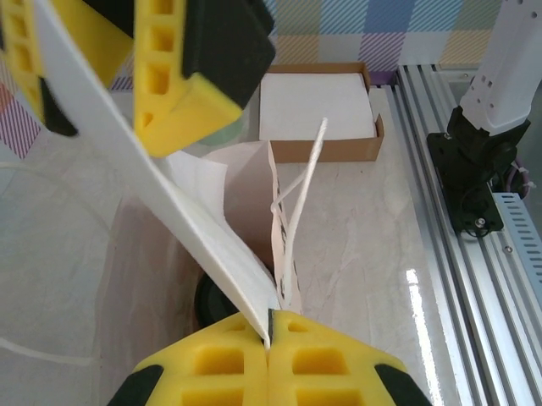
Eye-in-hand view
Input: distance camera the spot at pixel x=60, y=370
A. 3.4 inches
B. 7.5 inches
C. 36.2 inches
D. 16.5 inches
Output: D. 16.5 inches
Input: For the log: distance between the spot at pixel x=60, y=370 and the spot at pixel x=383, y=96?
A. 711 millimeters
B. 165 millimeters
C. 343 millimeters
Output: A. 711 millimeters
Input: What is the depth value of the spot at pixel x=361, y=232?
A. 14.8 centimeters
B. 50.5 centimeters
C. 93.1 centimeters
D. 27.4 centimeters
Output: B. 50.5 centimeters
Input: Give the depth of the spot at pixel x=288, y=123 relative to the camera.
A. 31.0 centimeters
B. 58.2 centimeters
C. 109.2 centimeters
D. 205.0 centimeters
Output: B. 58.2 centimeters
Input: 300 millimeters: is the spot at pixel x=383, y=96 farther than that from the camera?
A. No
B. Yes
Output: B. Yes
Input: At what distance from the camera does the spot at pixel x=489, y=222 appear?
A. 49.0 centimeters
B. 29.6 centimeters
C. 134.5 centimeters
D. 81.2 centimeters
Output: A. 49.0 centimeters
